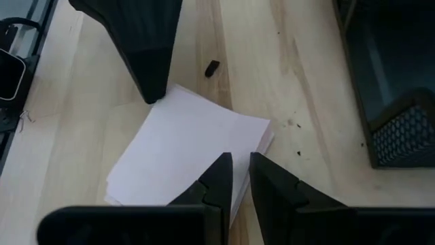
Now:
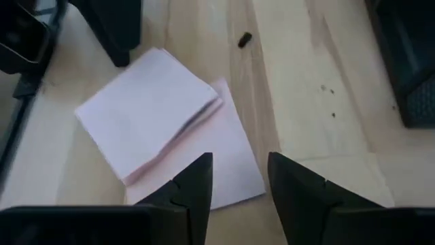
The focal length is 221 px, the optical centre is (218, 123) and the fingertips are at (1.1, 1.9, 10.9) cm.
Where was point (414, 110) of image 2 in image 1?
[380, 151]
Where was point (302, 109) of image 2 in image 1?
[267, 146]
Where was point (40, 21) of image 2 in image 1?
[15, 56]
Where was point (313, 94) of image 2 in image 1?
[279, 131]
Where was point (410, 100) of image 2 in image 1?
[378, 137]
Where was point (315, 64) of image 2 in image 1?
[282, 95]
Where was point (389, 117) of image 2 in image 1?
[357, 156]
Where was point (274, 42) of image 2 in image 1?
[241, 70]
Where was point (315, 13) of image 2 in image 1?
[285, 35]
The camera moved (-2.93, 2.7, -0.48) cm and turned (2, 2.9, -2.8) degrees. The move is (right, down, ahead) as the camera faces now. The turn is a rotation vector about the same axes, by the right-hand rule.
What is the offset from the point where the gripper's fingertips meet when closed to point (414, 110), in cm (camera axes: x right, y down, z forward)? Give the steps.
Match in image 1: (380, 151)
Lens distortion: small
Corrected for the turn = (380, 151) rotated by (-2, -2.9, 2.8) degrees = (363, 165)
Shift in y = 165 - 110 = 55 px
Pixels from centre = 165 - 123 = 42 px
Depth = (focal length * move down - pixels from centre * move ahead) / shift = (221 * 2.7 - 42 * (-0.48)) / 55 = (596.7 - (-20.16)) / 55 = 616.86 / 55 = 11.2 cm
Right of the camera ≈ 10.1 cm
Down from the camera ≈ -0.7 cm
Offset = (right, down, depth) - fingertips = (10.1, -0.7, 11.2) - (1.1, 1.9, 10.9) = (9.0, -2.6, 0.3) cm
If I closed now, would that point be between the fingertips? no
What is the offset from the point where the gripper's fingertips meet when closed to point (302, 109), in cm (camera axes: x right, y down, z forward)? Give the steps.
Match in image 1: (267, 146)
Lens distortion: small
Corrected for the turn = (267, 146) rotated by (-2, -2.9, 2.8) degrees = (254, 156)
Shift in x = 254 - 302 = -48 px
Pixels from centre = 254 - 218 = 36 px
Depth = (focal length * move right - pixels from centre * move ahead) / shift = (221 * (-2.93) - 36 * (-0.48)) / (-48) = (-647.53 - (-17.28)) / (-48) = -630.25 / (-48) = 13.1 cm
Right of the camera = (x - centre x) * depth / focal length = (302 - 218) * 13.1 / 221 = 5.0 cm
Down from the camera = (y - centre y) * depth / focal length = (109 - 123) * 13.1 / 221 = -0.8 cm
Offset = (right, down, depth) - fingertips = (5.0, -0.8, 13.1) - (1.1, 1.9, 10.9) = (3.9, -2.7, 2.2) cm
If I closed now, would that point be between the fingertips? no
